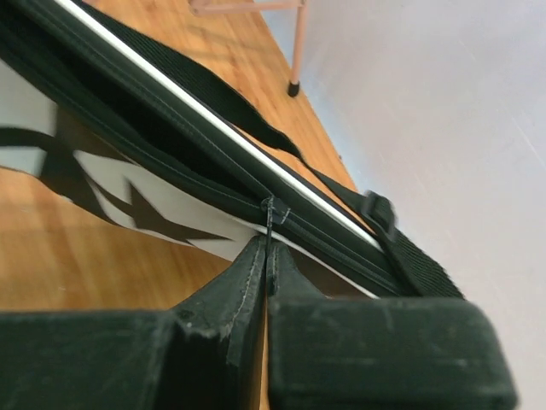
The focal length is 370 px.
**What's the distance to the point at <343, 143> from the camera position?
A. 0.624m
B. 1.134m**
A. 0.624m

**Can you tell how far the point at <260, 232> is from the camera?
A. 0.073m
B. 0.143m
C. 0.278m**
B. 0.143m

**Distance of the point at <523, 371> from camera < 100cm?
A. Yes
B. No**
A. Yes

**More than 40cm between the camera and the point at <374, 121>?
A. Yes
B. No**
A. Yes

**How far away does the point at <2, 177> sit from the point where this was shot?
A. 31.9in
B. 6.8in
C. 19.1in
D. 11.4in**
D. 11.4in

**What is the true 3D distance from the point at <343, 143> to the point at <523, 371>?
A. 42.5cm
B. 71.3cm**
A. 42.5cm

